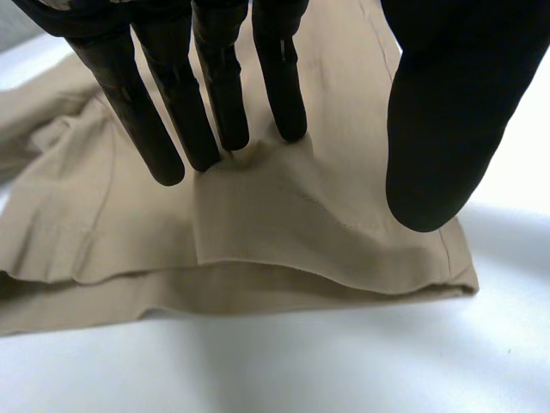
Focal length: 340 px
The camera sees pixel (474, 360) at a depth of 230 mm.
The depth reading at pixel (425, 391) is 229 mm.
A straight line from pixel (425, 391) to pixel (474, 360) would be 40 mm long.
